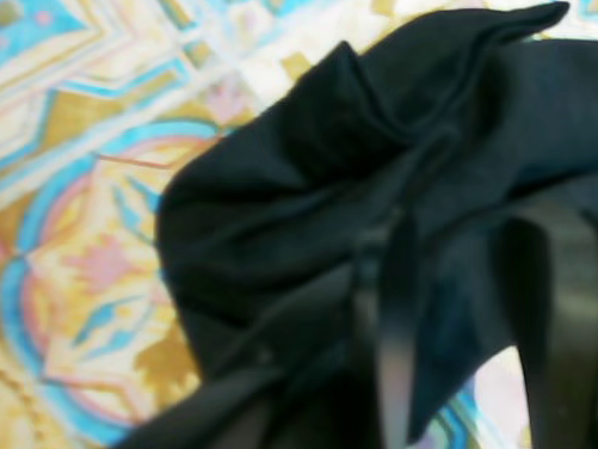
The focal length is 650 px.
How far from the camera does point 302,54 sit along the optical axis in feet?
0.67

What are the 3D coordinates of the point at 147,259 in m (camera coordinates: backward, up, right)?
(-0.188, -0.010, -0.037)

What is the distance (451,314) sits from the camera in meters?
0.16

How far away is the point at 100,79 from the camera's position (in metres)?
0.21

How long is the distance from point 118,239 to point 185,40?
0.198 feet

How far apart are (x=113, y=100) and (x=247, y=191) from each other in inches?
1.99

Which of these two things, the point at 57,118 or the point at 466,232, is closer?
the point at 466,232

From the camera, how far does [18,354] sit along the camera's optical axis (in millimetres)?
184

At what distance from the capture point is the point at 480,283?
0.534 ft

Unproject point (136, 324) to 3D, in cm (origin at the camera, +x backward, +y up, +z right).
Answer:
(-18.3, -2.6, -3.9)

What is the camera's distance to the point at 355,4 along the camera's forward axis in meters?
0.21

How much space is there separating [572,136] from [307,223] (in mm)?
77

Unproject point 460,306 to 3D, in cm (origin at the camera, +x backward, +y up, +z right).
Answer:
(-16.2, -2.1, 4.1)

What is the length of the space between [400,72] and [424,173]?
0.03 m

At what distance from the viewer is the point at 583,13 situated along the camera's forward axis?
19.9 cm

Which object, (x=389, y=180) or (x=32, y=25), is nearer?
(x=389, y=180)

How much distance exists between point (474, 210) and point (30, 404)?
12.0 centimetres

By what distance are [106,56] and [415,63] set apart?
0.09m

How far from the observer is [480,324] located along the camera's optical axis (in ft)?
0.53

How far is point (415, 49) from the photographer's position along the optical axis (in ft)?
0.61

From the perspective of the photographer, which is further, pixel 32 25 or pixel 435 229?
pixel 32 25
